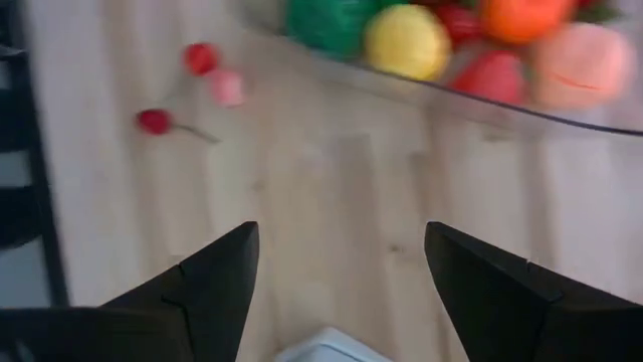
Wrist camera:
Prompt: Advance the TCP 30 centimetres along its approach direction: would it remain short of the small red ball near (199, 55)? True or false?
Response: false

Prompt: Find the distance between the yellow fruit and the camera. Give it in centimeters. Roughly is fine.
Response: roughly 20 centimetres

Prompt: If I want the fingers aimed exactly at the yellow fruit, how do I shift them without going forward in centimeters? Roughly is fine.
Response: right by 4 centimetres / up by 7 centimetres

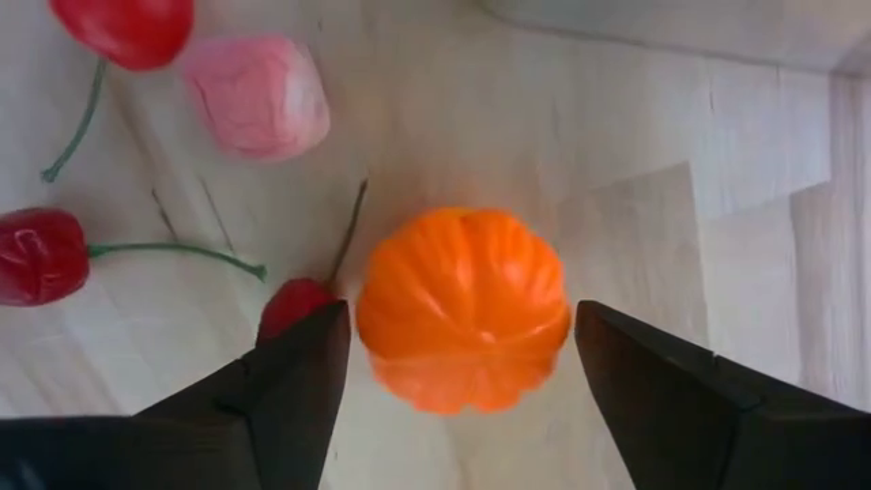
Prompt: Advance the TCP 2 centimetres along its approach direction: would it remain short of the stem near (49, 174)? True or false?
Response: false

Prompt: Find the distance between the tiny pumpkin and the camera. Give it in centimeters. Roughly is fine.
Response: roughly 9 centimetres

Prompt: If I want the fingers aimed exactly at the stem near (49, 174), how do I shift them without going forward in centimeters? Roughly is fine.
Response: left by 10 centimetres / up by 3 centimetres

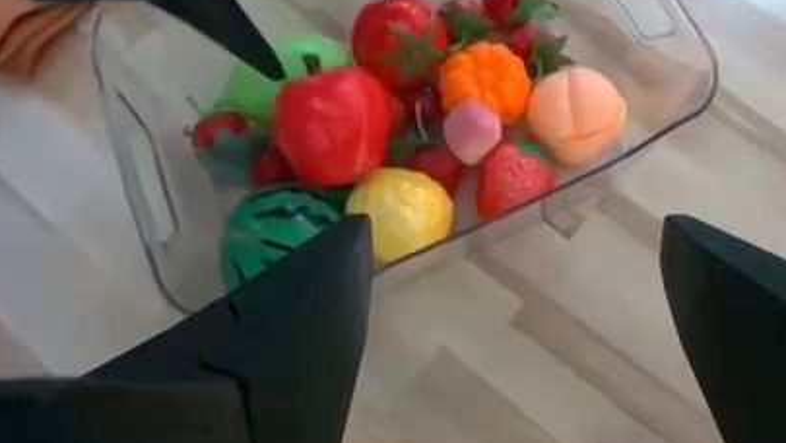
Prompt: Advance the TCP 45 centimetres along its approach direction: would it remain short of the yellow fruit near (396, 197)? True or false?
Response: false

